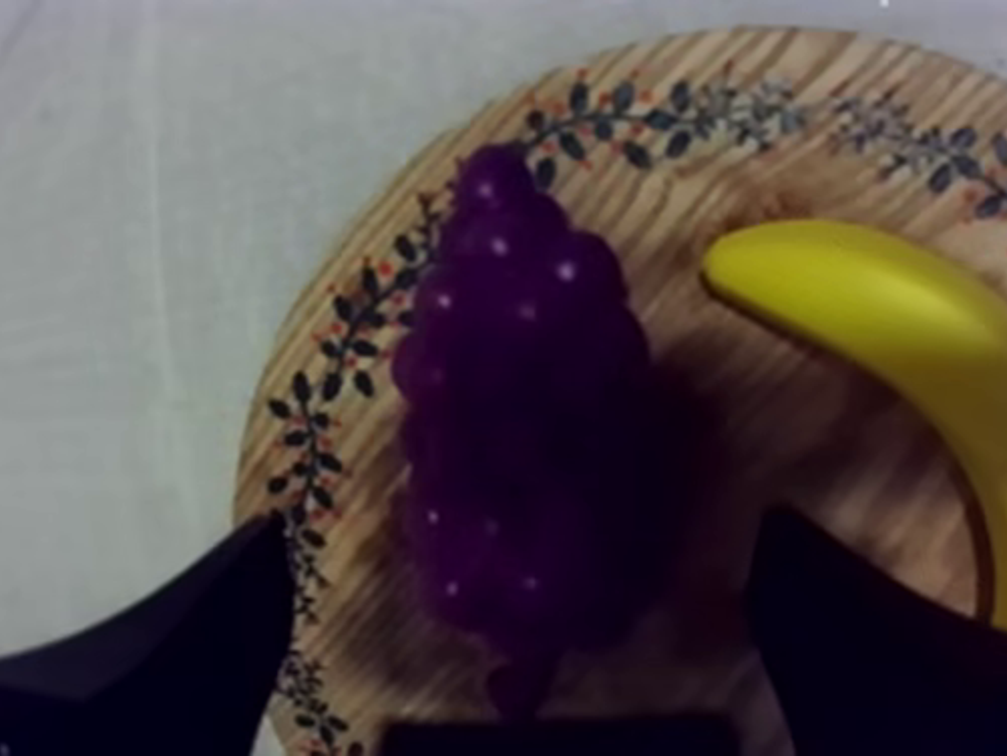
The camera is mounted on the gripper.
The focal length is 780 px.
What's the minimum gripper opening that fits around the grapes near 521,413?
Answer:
5.6 cm
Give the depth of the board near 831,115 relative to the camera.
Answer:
17.0 cm
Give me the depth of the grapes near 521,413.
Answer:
16.4 cm
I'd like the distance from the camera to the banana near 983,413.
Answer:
14.2 cm
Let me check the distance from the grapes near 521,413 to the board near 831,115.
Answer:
10.5 cm
